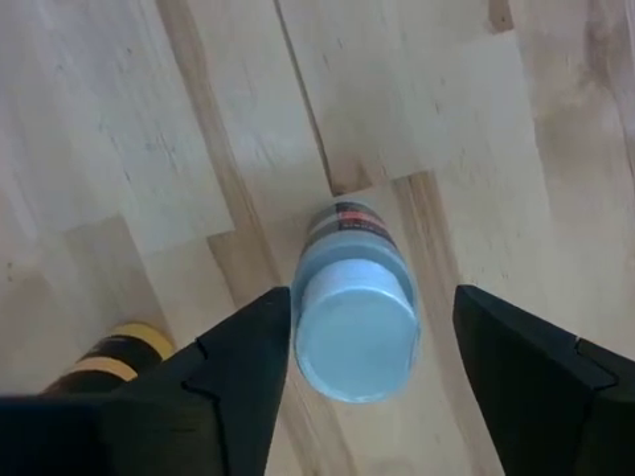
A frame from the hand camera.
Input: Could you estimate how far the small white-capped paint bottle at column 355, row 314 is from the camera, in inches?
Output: approx. 3.4 in
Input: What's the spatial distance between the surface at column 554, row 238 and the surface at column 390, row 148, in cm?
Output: approx. 8.2 cm
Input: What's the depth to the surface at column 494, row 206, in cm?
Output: approx. 17.9 cm
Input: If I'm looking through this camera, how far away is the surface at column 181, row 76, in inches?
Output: approx. 6.8 in
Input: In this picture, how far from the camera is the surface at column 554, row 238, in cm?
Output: approx. 18.1 cm
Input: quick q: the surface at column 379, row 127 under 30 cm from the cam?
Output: yes
